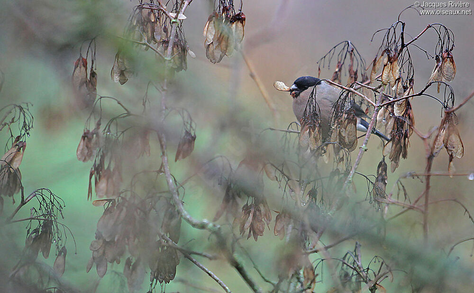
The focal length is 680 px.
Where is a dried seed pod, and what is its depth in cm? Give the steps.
Position in the image: (453, 138)
Edges: (449, 113), (455, 157)
Apparent span = √((455 - 449)² + (157 - 113)²) = 44 px
Actual span ≈ 5.5 cm
Depth = focal length · actual span / apparent span = 680 · 5.5 / 44 = 85.0 cm
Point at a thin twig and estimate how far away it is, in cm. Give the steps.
Position in the image: (365, 140)
Edges: (345, 189), (385, 86)
Apparent span = √((385 - 345)² + (189 - 86)²) = 110 px
Actual span ≈ 13.5 cm
Depth = focal length · actual span / apparent span = 680 · 13.5 / 110 = 83.5 cm
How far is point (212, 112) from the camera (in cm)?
60.0
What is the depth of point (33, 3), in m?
0.600
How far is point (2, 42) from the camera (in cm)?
60.5
